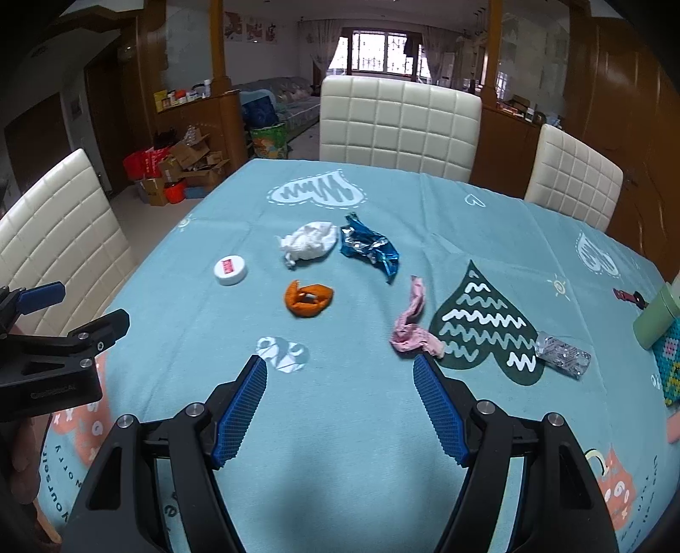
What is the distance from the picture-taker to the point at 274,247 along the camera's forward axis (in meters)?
0.323

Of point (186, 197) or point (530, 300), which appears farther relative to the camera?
point (186, 197)

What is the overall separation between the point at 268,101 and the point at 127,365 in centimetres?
279.5

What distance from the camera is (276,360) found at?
221 millimetres

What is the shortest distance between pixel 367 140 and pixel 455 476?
66.2 cm

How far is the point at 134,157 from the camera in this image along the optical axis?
1.655 meters

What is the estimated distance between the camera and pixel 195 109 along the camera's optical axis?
1582 mm

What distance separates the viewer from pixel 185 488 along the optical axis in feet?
0.132

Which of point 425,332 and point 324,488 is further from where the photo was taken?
point 425,332

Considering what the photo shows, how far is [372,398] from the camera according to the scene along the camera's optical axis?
0.200m

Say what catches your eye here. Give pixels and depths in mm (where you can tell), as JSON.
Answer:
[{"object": "blue foil wrapper", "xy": [370, 249], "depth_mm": 290}, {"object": "green cup", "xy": [657, 319]}, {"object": "white crumpled tissue", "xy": [311, 243], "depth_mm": 288}, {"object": "pink wrapper", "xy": [411, 328], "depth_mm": 226}, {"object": "blue patterned tablecloth", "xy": [475, 229], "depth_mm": 365}, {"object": "orange peel", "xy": [307, 299], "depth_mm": 258}]

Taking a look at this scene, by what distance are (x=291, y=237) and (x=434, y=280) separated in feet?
0.565

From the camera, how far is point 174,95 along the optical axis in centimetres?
156.6

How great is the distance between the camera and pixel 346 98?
0.503 metres

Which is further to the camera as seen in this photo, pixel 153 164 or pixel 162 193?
pixel 162 193

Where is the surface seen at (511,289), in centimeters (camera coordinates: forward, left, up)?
(28.2, -21.9, -0.1)

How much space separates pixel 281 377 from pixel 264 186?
36.4cm

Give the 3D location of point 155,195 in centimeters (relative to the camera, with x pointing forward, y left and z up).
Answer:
(189.5, 173.9, 87.9)
